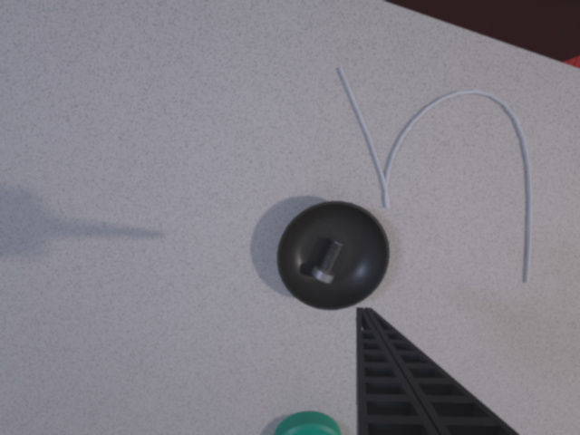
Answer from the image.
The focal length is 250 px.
Let me know the depth of the point at x=483, y=223. In inches, please. 11.2 inches
distance camera the bolt seen at x=326, y=265
In inches, please. 10.3 inches
What's the distance from my viewpoint to the point at x=377, y=14, in inches? 9.5 inches
Please compare the point at x=454, y=328 and the point at x=177, y=185 and say which is nearer to the camera. The point at x=177, y=185
Checking: how far is the bowl seen at x=351, y=264 from my camera right now, in inches? 11.0 inches
Distance of the point at x=390, y=309 from camera < 27 inches? Yep
